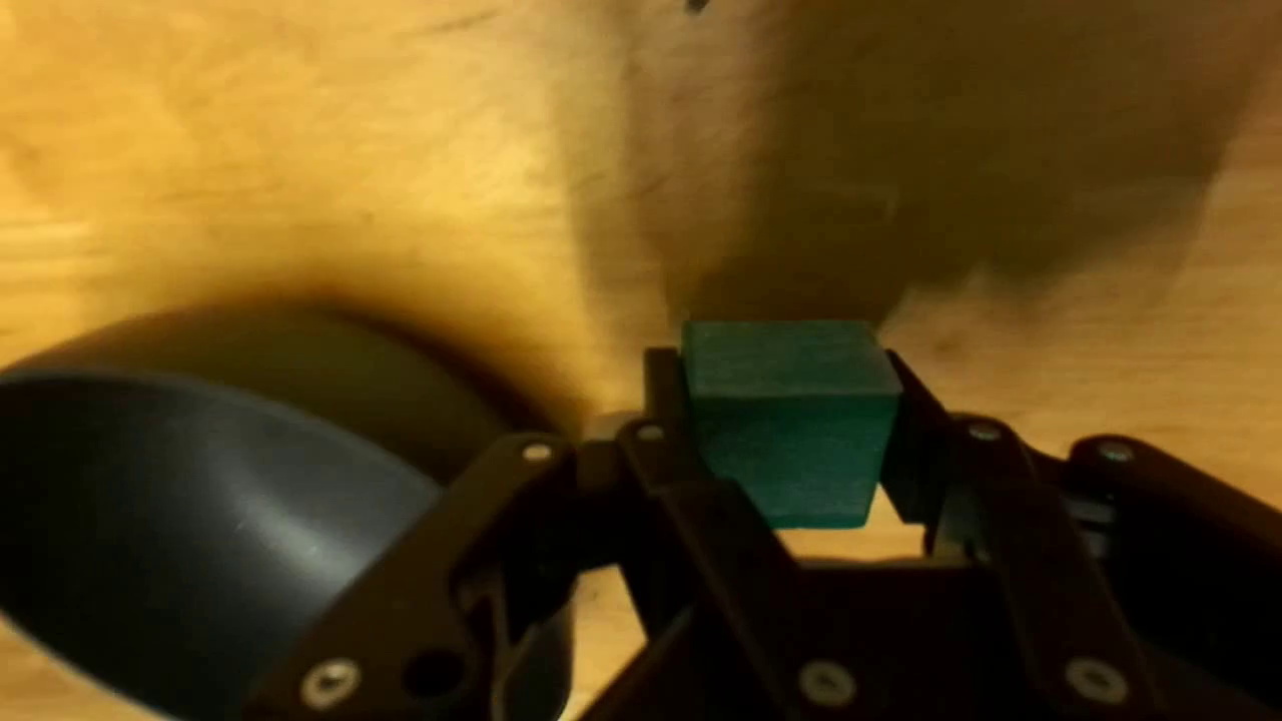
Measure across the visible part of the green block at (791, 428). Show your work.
True size ≈ 4.5 cm
Edges: (791, 321), (791, 528)
Apparent size = 528 − 321 = 207 px
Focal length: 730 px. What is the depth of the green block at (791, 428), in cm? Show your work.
Depth = focal length × true size ÷ apparent size = 730 × 4.5 ÷ 207 = 15.9 cm
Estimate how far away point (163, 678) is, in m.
0.238
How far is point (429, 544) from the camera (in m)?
0.095
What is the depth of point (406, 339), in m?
0.221
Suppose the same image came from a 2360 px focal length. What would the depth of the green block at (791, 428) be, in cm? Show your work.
Depth = focal length × true size ÷ apparent size = 2360 × 4.5 ÷ 207 = 51.3 cm
